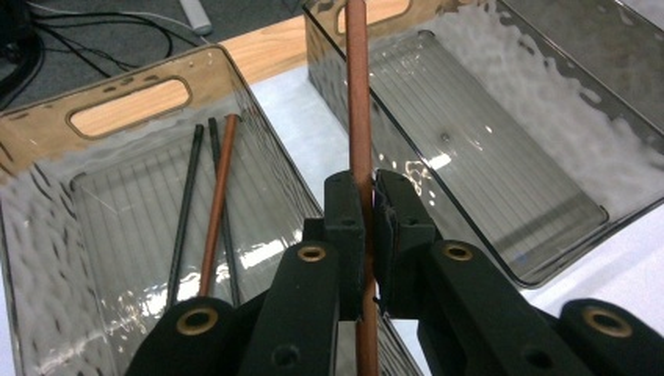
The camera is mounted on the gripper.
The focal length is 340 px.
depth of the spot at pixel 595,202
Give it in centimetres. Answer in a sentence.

The range from the camera to the spot at pixel 595,202 is 27.9 cm.

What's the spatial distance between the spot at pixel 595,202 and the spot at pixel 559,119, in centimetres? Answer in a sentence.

The spot at pixel 559,119 lies at a distance from the spot at pixel 595,202 of about 7.5 cm.

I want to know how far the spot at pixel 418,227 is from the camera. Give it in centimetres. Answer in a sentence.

From the viewpoint of this photo, the spot at pixel 418,227 is 7.9 cm away.

